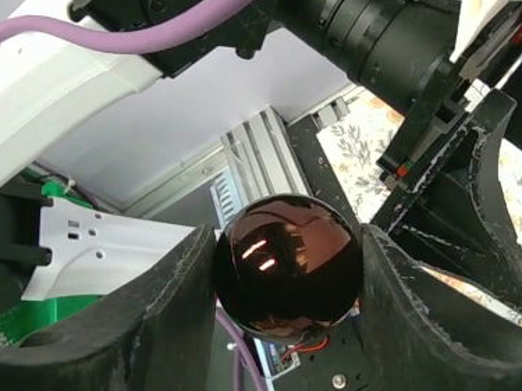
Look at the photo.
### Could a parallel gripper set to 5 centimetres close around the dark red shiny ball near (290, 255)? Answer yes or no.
yes

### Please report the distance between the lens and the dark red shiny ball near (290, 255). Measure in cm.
12.0

